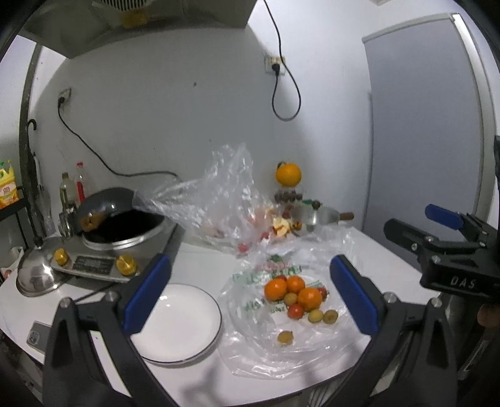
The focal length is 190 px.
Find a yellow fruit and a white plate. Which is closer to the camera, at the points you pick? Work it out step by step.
Yellow fruit: at (289, 175), depth: about 68.0 cm
White plate: at (181, 328), depth: about 25.6 cm
Comparison: 25.6 < 68.0
Closer to the camera: white plate
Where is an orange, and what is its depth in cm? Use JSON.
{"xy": [309, 297], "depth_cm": 29.1}
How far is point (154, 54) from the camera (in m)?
0.549
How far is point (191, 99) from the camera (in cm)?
65.0
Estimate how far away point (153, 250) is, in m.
0.365
